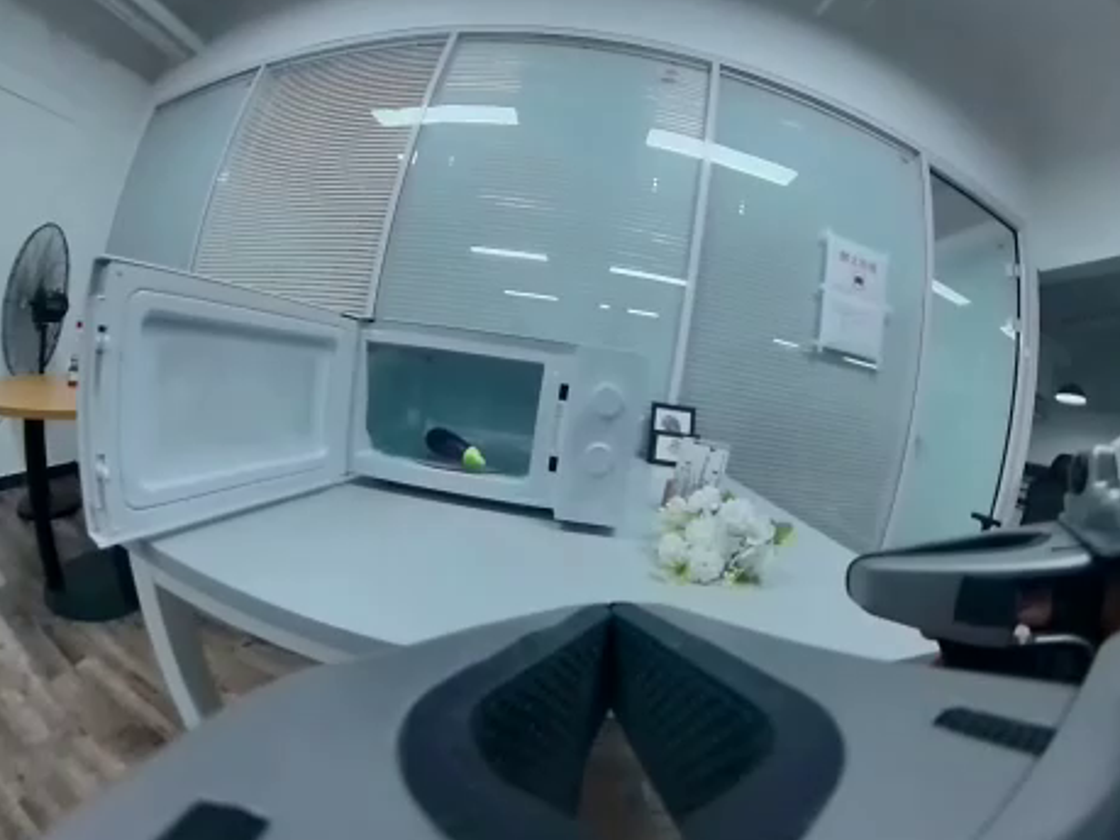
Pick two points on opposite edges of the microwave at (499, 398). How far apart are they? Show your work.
Physical span ≈ 22.6 cm
Edge pixels: (483, 497), (509, 341)
Span in the image = sqrt((509 - 483)^2 + (497 - 341)^2) = 158 px
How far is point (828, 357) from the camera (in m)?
1.26
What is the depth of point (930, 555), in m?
0.12
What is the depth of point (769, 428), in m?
1.27
